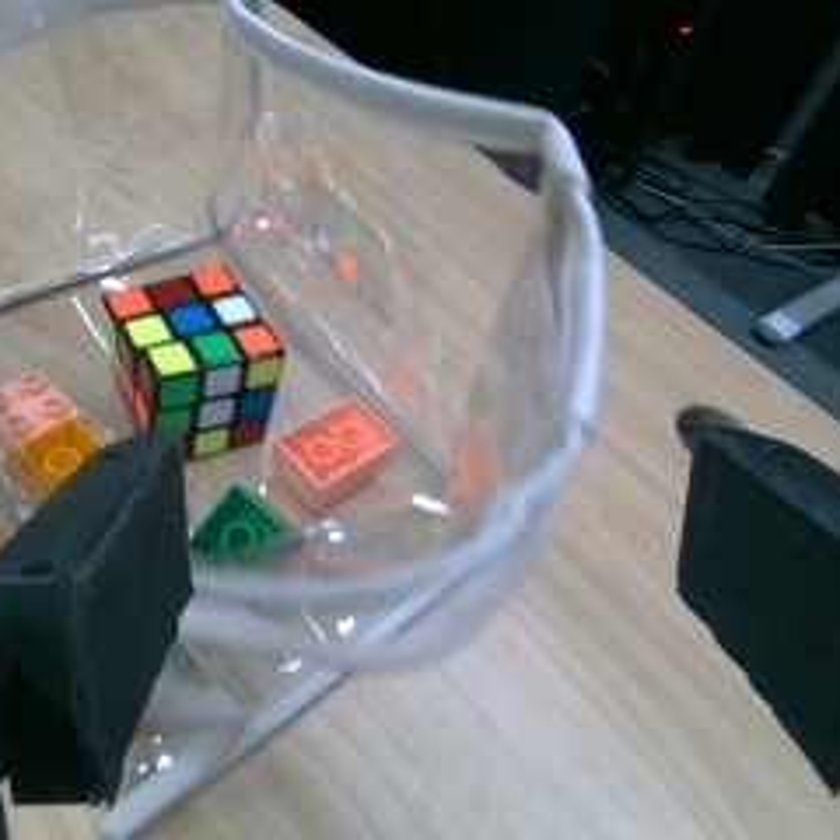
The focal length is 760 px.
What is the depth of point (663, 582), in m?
0.346
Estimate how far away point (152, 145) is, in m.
0.485
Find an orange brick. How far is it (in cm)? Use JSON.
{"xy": [54, 453], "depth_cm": 29.7}
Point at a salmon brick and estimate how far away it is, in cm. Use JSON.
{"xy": [334, 453], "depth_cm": 32.9}
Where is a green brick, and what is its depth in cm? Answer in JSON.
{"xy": [243, 523], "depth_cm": 29.5}
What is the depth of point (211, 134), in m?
0.506
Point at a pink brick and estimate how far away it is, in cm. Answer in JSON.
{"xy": [29, 407], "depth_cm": 30.9}
